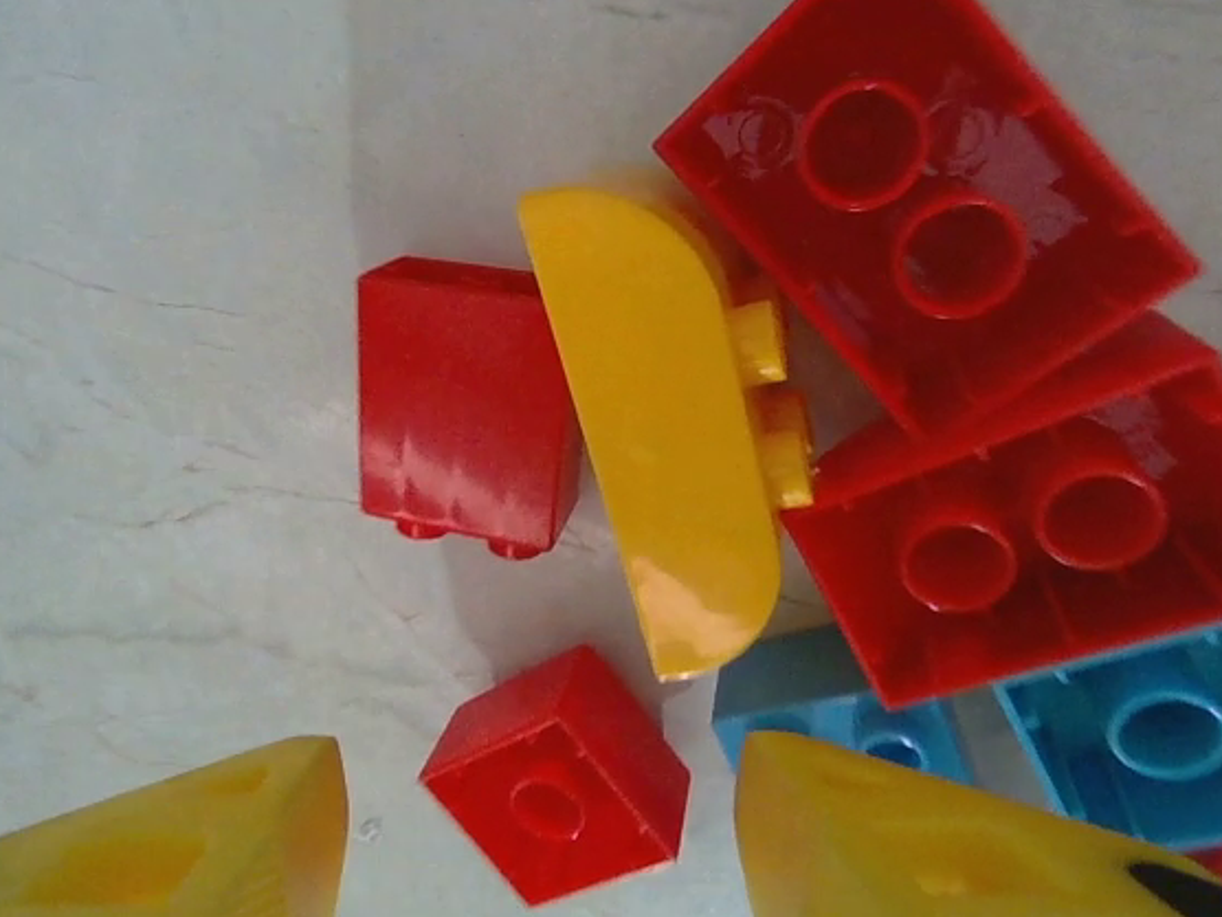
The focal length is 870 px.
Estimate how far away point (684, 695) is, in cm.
15.1
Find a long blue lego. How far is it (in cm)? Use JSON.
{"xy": [801, 682], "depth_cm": 12.8}
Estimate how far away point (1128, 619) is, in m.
0.100
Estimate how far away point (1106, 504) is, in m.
0.098
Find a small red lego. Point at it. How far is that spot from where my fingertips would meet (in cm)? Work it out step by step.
Where the fingertips would meet: pixel (537, 779), depth: about 9.3 cm
Small red lego: pixel (469, 427), depth: about 12.4 cm
Forward = object depth - fingertip depth = 12.4 - 9.3 = 3.1 cm
Right of the fingertips: about -0.9 cm
Down from the fingertips: about -3.9 cm
Distance = sqrt(forward^2 + right^2 + down^2) = sqrt(3.1^2 + (-0.9)^2 + (-3.9)^2) = 5.1 cm
